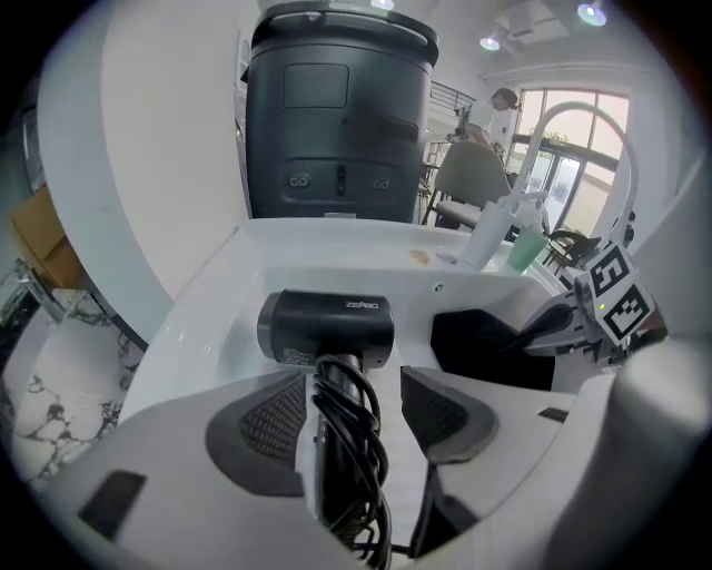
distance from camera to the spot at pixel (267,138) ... 31.4 centimeters
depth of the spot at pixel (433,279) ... 25.4 centimeters
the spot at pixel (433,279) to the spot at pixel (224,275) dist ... 29.8 centimeters
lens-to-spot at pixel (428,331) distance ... 31.6 centimeters
